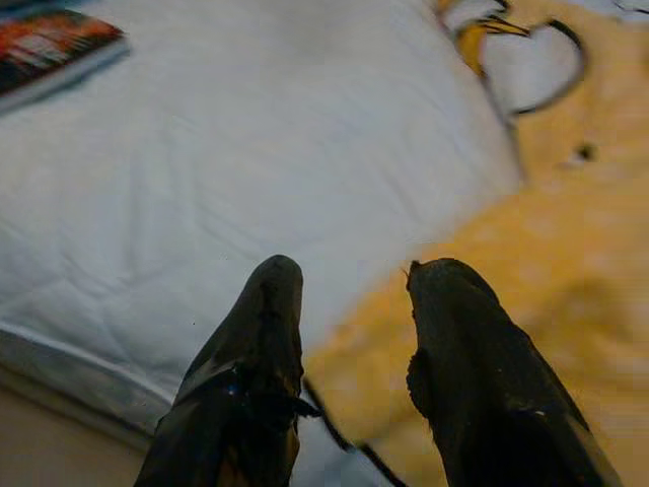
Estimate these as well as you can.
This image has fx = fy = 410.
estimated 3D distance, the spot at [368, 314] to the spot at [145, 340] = 15 cm
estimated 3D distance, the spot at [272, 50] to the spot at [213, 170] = 19 cm
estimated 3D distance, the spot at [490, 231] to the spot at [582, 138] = 10 cm
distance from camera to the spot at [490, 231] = 23 cm
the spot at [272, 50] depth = 43 cm
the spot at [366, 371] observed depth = 22 cm
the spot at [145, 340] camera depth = 27 cm
